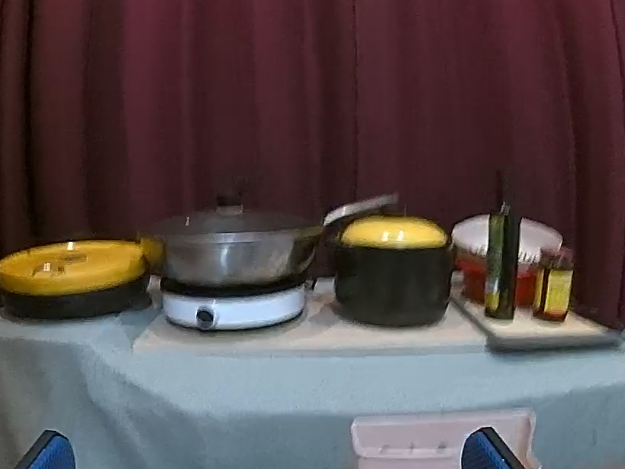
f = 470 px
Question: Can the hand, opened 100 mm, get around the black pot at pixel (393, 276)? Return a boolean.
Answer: False

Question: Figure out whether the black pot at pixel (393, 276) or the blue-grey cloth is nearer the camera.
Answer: The blue-grey cloth.

